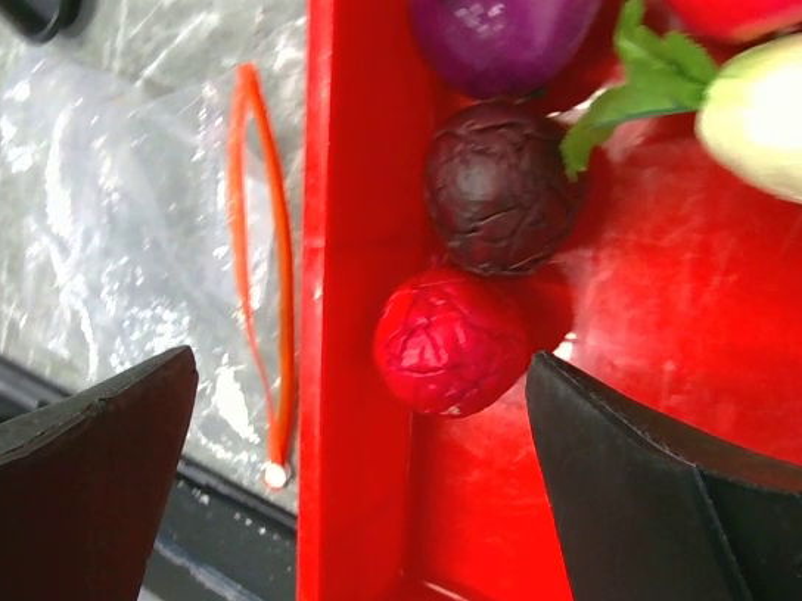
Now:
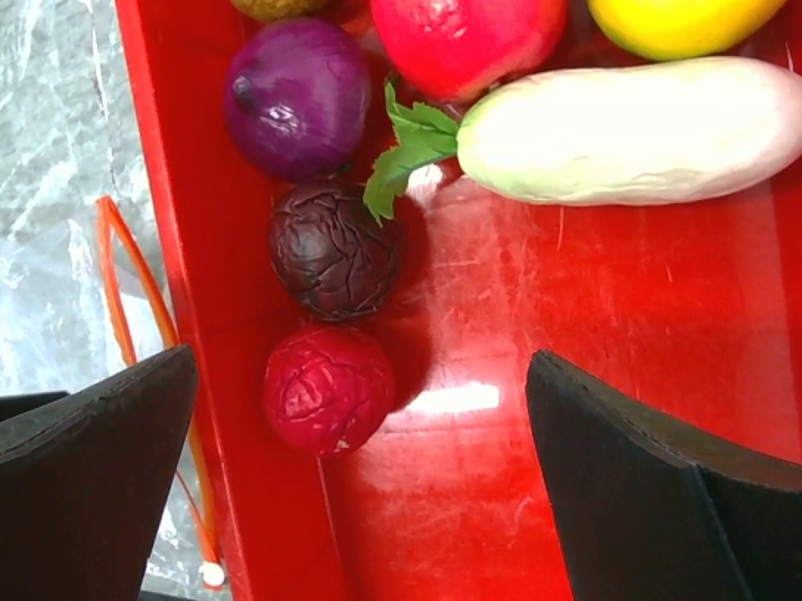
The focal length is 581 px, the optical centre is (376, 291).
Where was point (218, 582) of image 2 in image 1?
[278, 484]
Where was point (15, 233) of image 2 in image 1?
[144, 80]
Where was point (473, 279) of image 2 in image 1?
[653, 263]
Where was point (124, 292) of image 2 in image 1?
[247, 174]
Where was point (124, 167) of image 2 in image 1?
[272, 31]
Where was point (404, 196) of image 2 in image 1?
[602, 145]
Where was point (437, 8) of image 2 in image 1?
out of view
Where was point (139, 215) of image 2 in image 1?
[276, 90]
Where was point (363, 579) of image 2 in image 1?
[426, 531]
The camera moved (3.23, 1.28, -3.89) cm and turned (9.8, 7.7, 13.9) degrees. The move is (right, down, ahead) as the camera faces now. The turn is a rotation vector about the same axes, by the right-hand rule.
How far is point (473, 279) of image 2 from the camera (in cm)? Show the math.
Same point in image 1: (653, 263)
Lens distortion: small
With the camera's turn undone = (653, 263) rotated by (-9.8, -7.7, -13.9) degrees = (560, 307)
Shift in x = 560 - 473 = 87 px
Pixels from centre = 560 - 376 = 184 px
Depth = (focal length * move right - pixels from centre * move ahead) / shift = (581 * 3.23 - 184 * (-3.89)) / 87 = (1876.63 - (-715.76)) / 87 = 2592.39 / 87 = 29.8 cm
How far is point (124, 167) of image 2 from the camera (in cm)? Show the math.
Same point in image 1: (272, 31)
Lens distortion: small
With the camera's turn undone = (272, 31) rotated by (-9.8, -7.7, -13.9) degrees = (150, 175)
Shift in x = 150 - 124 = 26 px
Pixels from centre = 150 - 376 = -226 px
Depth = (focal length * move right - pixels from centre * move ahead) / shift = (581 * 3.23 - (-226) * (-3.89)) / 26 = (1876.63 - 879.14) / 26 = 997.49 / 26 = 38.4 cm
